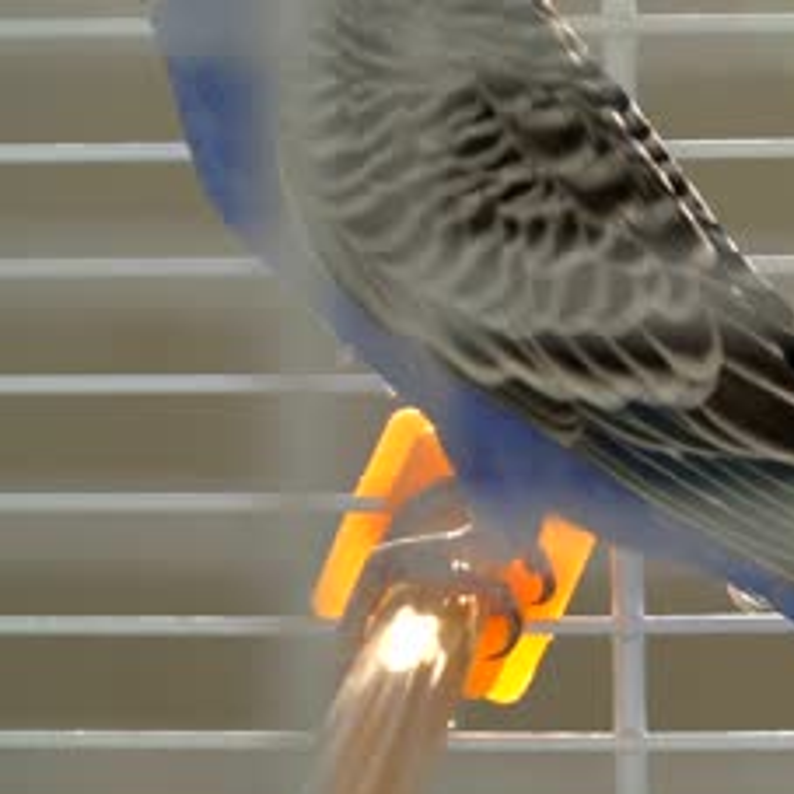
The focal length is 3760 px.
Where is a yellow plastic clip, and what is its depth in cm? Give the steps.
Pixel: (372, 526)
Edge pixels: (362, 477), (547, 645)
Span in pixels = sqrt((547 - 362)^2 + (645 - 477)^2) = 250 px
Actual span ≈ 2.4 cm
Distance from the camera = focal length * actual span / span in pixels = 3760 * 2.4 / 250 = 36.1 cm
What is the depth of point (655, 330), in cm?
35.1
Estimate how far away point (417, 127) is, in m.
0.354
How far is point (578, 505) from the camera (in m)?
0.357
